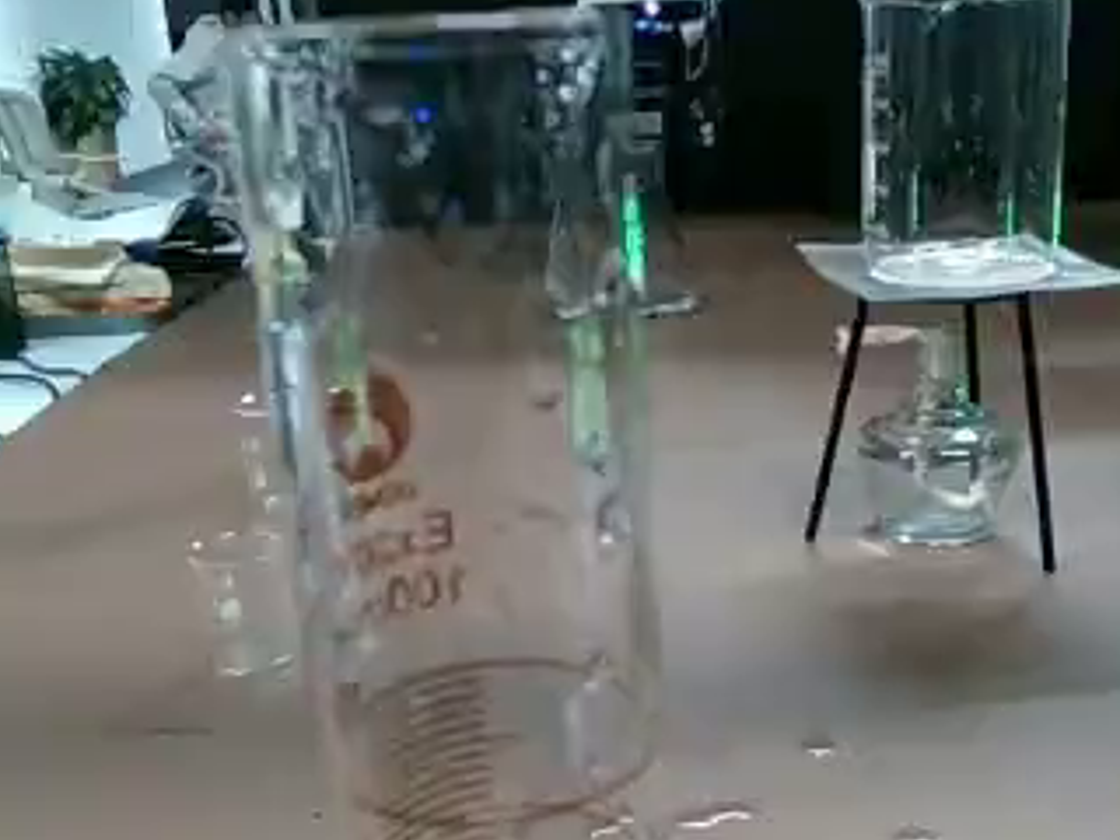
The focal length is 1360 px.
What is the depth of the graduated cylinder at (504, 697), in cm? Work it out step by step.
Real size ≈ 3.1 cm
Opposite edges: (321, 713), (656, 685)
Apparent size = √((656 − 321)² + (713 − 685)²) = 336 px
Distance from the camera = focal length × real size / apparent size = 1360 × 3.1 / 336 = 12.5 cm
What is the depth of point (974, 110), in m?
0.565
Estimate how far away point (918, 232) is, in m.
0.594
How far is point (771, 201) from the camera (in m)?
1.740
